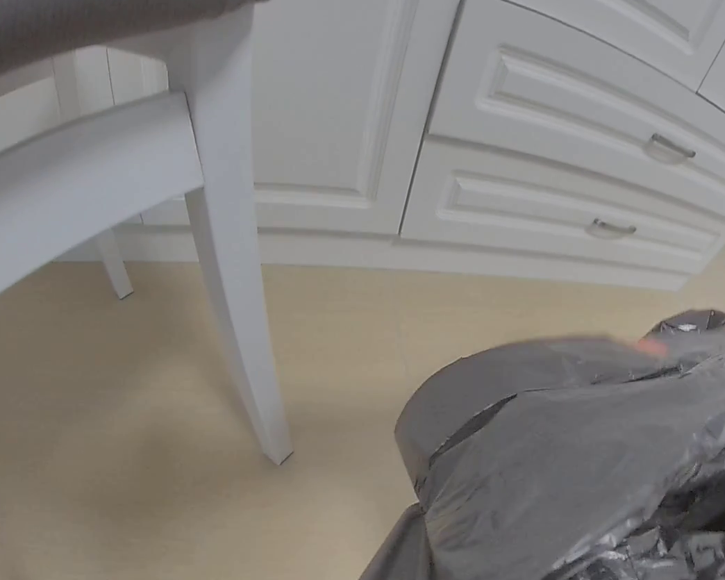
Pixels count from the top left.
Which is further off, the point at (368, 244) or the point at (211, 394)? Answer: The point at (368, 244)
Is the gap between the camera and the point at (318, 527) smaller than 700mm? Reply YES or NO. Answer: YES
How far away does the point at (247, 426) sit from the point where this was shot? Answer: About 427mm
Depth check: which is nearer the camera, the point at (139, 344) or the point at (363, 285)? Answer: The point at (139, 344)
